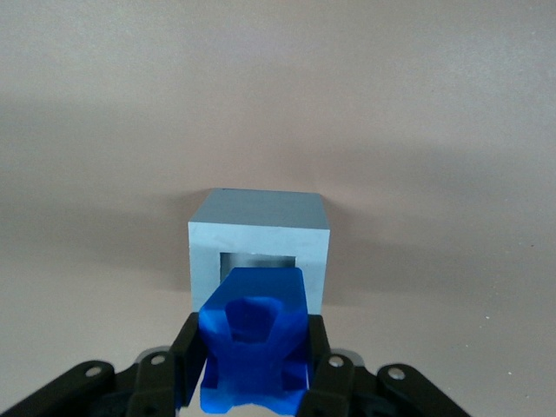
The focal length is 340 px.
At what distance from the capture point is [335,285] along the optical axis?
0.311 metres

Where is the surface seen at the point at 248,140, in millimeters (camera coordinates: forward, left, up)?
(268, 27, 55)

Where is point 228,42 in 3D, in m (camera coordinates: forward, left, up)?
(0.244, 0.039, 0.123)

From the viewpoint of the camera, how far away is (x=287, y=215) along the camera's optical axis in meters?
0.227

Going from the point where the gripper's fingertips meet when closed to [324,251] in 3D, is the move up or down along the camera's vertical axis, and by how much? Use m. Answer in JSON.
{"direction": "up", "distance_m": 0.026}

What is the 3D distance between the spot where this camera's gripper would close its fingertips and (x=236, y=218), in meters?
0.079

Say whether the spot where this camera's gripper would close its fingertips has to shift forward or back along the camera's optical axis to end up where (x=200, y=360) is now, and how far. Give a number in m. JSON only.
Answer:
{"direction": "back", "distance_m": 0.021}

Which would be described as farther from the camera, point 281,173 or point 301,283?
point 281,173

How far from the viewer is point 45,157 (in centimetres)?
27.1

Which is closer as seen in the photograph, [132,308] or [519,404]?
[132,308]

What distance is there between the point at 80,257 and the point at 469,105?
35.5cm

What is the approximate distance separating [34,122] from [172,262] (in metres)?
0.157

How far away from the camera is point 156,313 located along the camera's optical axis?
32.1 cm

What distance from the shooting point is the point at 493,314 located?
1.056ft

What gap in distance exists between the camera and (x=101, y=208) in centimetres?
28.6

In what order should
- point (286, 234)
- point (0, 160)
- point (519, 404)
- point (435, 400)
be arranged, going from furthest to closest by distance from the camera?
point (519, 404)
point (0, 160)
point (286, 234)
point (435, 400)

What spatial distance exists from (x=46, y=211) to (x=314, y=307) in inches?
9.51

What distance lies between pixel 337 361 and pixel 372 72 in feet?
0.708

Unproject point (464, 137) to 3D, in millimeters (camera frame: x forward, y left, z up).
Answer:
(267, -147, 57)

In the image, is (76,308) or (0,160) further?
(76,308)

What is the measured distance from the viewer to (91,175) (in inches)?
10.89

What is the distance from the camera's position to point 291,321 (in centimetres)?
13.8

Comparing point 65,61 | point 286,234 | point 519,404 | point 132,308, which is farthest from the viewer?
point 519,404

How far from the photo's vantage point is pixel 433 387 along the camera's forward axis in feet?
0.313

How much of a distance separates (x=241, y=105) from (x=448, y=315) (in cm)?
27.4

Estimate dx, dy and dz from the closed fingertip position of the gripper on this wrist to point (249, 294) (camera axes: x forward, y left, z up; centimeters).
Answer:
(0.4, 0.6, 1.3)

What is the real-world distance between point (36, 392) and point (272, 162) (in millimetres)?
212
